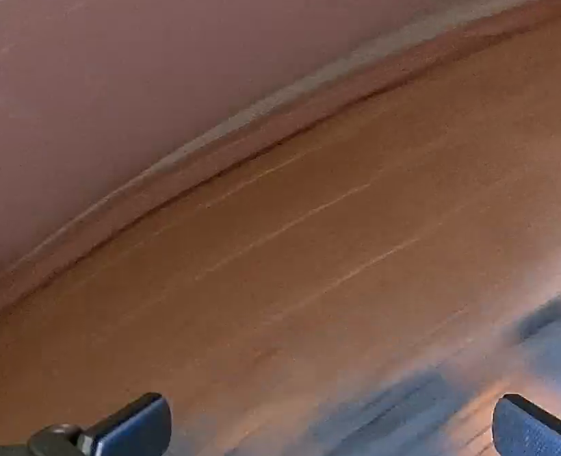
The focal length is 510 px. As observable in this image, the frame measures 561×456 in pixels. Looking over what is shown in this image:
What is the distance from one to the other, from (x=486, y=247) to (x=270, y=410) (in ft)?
0.484

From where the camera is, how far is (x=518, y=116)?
13.41 inches

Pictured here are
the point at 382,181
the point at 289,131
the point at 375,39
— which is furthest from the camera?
the point at 375,39

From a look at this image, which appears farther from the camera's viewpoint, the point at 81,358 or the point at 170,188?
the point at 170,188

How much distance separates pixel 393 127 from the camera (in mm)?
377

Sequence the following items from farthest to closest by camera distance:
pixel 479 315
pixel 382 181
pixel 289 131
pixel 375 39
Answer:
pixel 375 39 → pixel 289 131 → pixel 382 181 → pixel 479 315

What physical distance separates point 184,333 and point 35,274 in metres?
0.183

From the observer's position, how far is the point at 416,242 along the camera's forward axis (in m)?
0.290

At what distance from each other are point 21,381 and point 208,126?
0.926 ft

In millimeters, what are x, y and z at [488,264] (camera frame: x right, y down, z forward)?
(113, 19, 261)

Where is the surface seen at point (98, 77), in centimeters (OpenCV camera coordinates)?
(-16.2, -13.5, 41.9)

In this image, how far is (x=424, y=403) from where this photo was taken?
0.711 ft

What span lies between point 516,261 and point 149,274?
9.46 inches

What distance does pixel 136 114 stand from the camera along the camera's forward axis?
449 millimetres

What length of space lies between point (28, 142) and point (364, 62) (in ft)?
1.041

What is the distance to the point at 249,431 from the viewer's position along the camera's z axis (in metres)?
0.238

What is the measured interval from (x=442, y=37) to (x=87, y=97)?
334 millimetres

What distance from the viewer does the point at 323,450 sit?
0.709 feet

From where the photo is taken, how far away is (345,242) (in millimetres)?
310

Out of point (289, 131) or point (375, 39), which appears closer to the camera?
point (289, 131)

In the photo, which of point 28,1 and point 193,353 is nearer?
point 193,353

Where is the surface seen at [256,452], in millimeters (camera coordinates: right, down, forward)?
(-13, 107, 227)

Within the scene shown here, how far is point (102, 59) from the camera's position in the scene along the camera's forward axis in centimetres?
41.2
